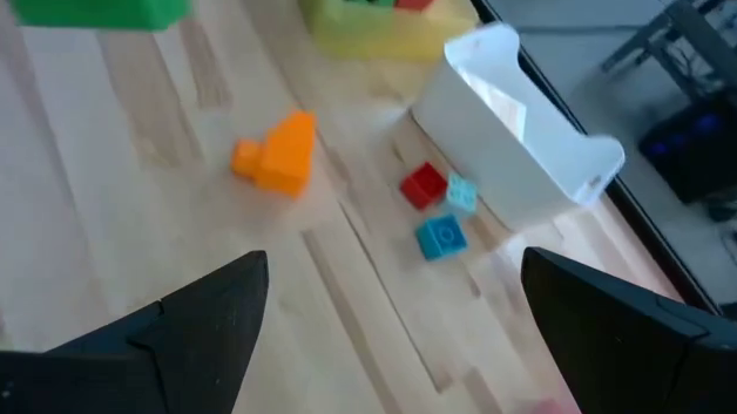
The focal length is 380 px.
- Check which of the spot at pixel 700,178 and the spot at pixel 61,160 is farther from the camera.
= spot at pixel 700,178
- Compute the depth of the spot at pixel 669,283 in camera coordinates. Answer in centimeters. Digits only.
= 45.9
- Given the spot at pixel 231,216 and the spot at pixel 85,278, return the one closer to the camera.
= spot at pixel 85,278
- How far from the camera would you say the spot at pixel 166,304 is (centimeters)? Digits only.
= 7.2
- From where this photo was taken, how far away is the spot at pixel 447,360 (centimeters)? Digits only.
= 29.9
